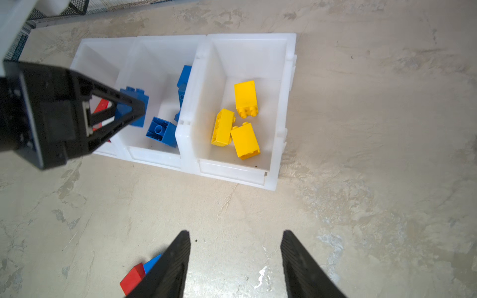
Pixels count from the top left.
Q: Working left-to-right across the frame, which of the yellow lego at (246, 143) and the blue lego at (161, 131) gets handled last, the blue lego at (161, 131) or the yellow lego at (246, 143)?
a. the blue lego
b. the yellow lego
A: b
Q: Is the blue lego at (161, 131) the wrong answer to 'which is more to the left in this image, the blue lego at (161, 131) or the yellow lego at (246, 143)?'
a. yes
b. no
A: b
